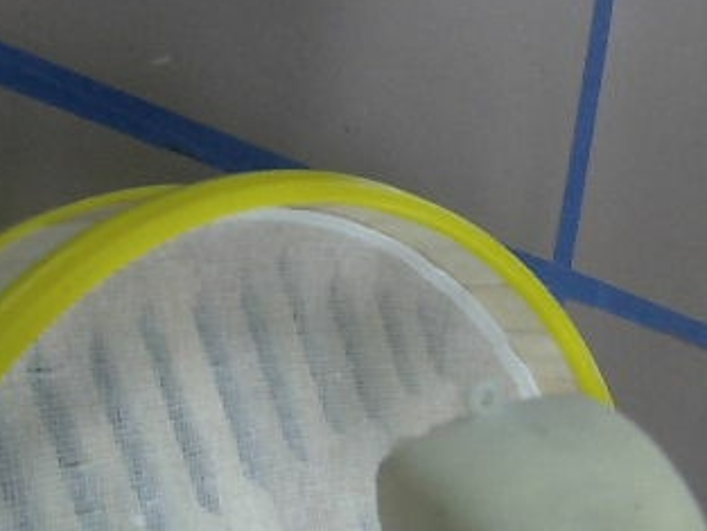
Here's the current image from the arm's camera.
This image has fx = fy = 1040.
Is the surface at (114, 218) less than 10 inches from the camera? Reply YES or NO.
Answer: YES
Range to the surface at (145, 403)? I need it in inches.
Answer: 9.3
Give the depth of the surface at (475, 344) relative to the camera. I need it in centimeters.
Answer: 28.9
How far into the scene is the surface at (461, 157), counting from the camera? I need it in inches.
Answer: 13.3
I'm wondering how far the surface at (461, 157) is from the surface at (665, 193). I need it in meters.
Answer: 0.107
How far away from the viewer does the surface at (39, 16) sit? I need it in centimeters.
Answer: 24.6
